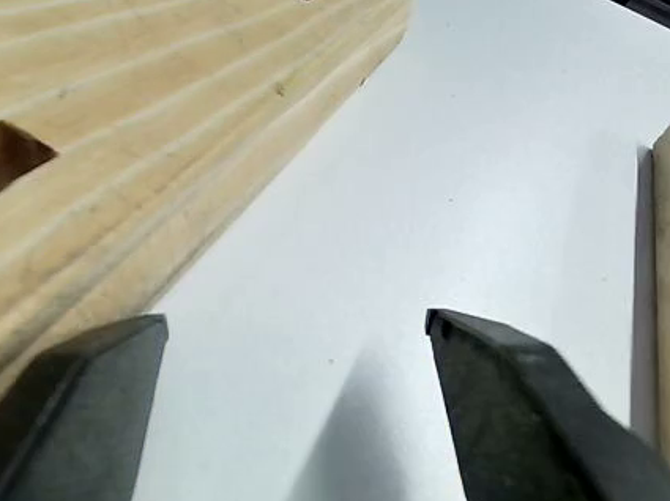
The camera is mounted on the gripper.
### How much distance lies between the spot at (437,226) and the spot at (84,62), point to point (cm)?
10.8cm

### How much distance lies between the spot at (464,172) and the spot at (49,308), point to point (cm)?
14.3cm

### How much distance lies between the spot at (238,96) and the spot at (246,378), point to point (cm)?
7.2cm

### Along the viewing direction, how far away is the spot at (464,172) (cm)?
17.8cm

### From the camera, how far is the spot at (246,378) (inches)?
4.2in

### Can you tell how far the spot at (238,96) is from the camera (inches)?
4.9in

